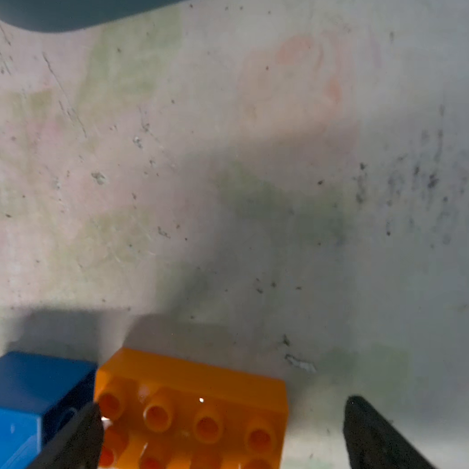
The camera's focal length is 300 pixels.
Prompt: Guess how far the orange lego at [192, 421] is from the lens.
1: 20 centimetres 2: 14 centimetres 3: 9 centimetres
Response: 3

Prompt: Tell me the distance from the viewpoint to the blue lego at [2, 416].
1: 5 centimetres 2: 9 centimetres
Response: 2

Prompt: Lateral shift needed to align the end effector with the blue lego at [2, 416]?
1: 7 centimetres right 2: 7 centimetres left
Response: 2

